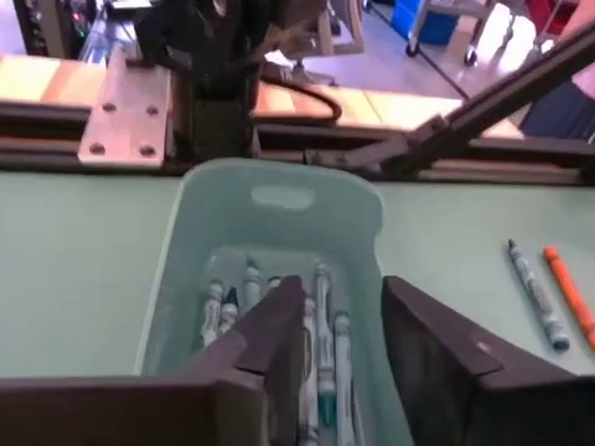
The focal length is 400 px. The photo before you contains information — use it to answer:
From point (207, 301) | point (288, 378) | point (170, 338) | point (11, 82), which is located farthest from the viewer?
point (11, 82)

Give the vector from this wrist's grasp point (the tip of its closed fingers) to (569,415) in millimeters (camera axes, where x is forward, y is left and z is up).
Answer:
(-70, -15, 1)

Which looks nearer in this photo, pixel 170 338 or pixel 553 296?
pixel 170 338

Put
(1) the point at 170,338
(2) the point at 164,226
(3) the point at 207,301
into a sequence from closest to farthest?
1. (1) the point at 170,338
2. (3) the point at 207,301
3. (2) the point at 164,226

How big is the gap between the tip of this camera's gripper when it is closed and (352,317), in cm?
10.2

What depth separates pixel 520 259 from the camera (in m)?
0.27

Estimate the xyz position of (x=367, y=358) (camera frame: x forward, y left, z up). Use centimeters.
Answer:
(19.0, -3.3, -6.5)

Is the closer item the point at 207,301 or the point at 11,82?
the point at 207,301

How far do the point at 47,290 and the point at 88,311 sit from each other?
0.02 meters

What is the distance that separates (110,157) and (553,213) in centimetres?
33.8

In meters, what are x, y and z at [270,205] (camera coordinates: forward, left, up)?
(0.205, 0.013, 0.009)

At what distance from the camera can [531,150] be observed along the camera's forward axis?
0.36 metres

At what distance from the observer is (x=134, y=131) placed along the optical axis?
0.25 meters

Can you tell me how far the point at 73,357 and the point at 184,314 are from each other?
4.6cm

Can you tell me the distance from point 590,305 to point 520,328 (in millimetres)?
72

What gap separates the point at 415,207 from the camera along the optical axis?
29.2 cm

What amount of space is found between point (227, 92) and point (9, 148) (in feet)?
0.41

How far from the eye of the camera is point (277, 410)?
0.06 meters

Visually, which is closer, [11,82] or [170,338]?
[170,338]

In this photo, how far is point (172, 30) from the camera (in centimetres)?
20.9

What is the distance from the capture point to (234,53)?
0.21m

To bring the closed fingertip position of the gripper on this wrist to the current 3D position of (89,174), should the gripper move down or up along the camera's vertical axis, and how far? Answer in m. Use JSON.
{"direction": "up", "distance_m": 0.049}

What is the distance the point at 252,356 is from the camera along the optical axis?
6.4 centimetres

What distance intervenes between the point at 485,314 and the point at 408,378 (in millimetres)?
171

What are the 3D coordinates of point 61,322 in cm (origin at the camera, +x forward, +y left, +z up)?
(17.0, 10.0, -4.2)

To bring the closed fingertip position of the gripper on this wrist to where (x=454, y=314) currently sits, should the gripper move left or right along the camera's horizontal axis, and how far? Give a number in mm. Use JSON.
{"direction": "right", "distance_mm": 19}

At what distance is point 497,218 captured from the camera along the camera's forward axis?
12.04 inches
